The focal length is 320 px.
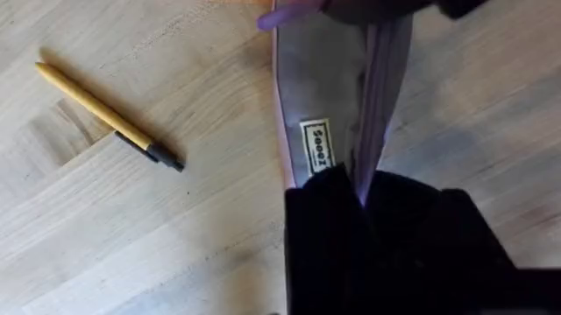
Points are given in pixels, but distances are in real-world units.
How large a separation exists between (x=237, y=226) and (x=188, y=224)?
1.75 inches

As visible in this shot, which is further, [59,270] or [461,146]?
[59,270]

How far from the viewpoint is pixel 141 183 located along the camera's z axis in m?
0.282

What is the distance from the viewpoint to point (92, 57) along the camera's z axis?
266mm

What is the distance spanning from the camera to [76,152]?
0.926ft

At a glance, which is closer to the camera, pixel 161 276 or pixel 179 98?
pixel 179 98

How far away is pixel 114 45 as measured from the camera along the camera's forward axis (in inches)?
10.34

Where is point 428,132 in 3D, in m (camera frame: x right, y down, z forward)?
(0.120, -0.022, 0.254)

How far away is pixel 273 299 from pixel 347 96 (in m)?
0.197

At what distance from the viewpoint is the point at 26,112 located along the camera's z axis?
279 mm

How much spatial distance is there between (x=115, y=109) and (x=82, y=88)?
0.032 meters

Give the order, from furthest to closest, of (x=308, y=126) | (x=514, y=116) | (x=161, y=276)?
(x=161, y=276) → (x=514, y=116) → (x=308, y=126)

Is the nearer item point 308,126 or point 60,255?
point 308,126

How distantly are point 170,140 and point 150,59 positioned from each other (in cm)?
6.8

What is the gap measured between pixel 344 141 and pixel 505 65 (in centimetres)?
14.6

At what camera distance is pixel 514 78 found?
0.242 metres

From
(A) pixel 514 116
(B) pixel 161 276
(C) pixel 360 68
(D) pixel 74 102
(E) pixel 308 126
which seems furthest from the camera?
(B) pixel 161 276

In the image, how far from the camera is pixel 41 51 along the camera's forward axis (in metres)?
0.269

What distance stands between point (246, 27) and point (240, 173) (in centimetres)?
11.8

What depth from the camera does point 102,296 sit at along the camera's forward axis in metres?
0.306

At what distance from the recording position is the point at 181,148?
0.273 meters

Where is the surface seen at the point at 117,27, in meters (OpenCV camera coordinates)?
(-0.130, -0.109, 0.260)

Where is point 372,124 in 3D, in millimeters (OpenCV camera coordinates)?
(52, -20, 176)
